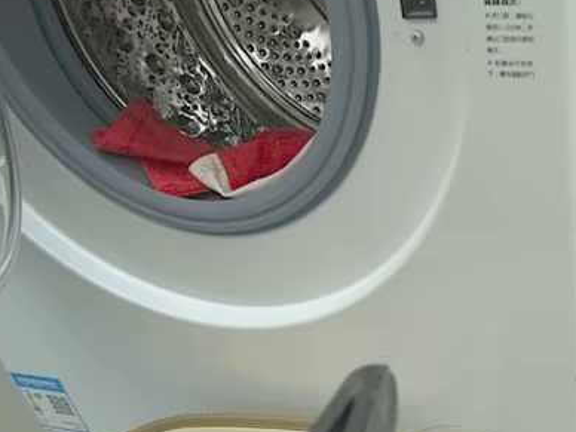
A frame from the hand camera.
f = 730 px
The distance between the camera and the surface at (450,150) comes out to 480 millimetres.
The Euclidean distance from the surface at (174,218) to the surface at (293,358) measures 138 millimetres.
From where the picture was taken, the surface at (144,39) is about 703 millimetres away.
The surface at (401,221) and the surface at (321,248) sit about 74 millimetres from each other.
